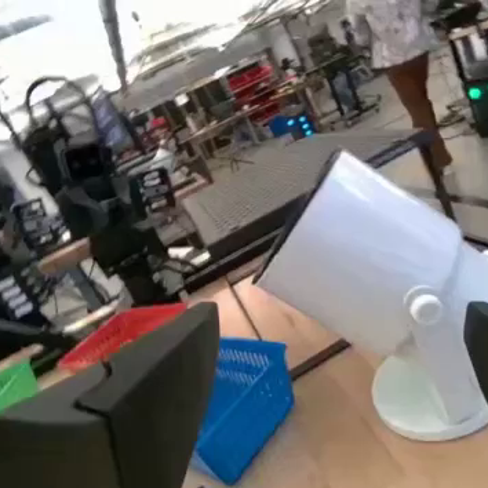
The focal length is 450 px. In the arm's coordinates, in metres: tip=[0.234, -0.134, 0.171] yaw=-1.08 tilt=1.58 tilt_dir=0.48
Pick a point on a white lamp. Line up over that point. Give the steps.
White lamp: pixel (390, 295)
Going straight down, the gripper lands: below the picture
Offset right in the picture: about 0.012 m
Offset up in the picture: about 0.131 m
Picture right, in the arm's axes = (cos(yaw), sin(yaw)) = (cos(-1.08), sin(-1.08)) = (0.471, -0.882)
Picture up, in the arm's axes = (-sin(yaw), cos(yaw)) = (0.882, 0.471)
Move = offset right * picture right + offset up * picture up = 0.012 * (0.471, -0.882) + 0.131 * (0.882, 0.471) = (0.121, 0.051) m
Target = tip + move = (0.234, -0.134) + (0.121, 0.051) = (0.355, -0.083) m
Distance to move = sqrt(0.121^2 + 0.051^2) = 0.131 m
Lined up to begin with (within 0.02 m)? 0.131 >= 0.02, so no
